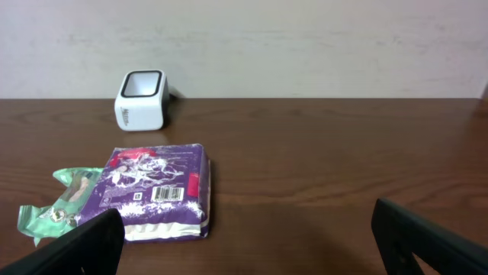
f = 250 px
Q1. Could you work out how far sideways the hand has to go to line up with the barcode located at (165, 194)? Give it in meters. Reply in plain English.
A1. Roughly 0.080 m to the left for the barcode located at (165, 194).

Q2. Is the tool tip left of the green packet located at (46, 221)?
A2. no

Q3. What's the approach-axis offset to the green packet from the fingertips? Give it in meters. Reply in plain English.
A3. 0.116 m ahead.

Q4. Tell me whether the jaws would still fall short of the barcode located at (165, 194) once pushed 0.3 m along their axis.
A4. no

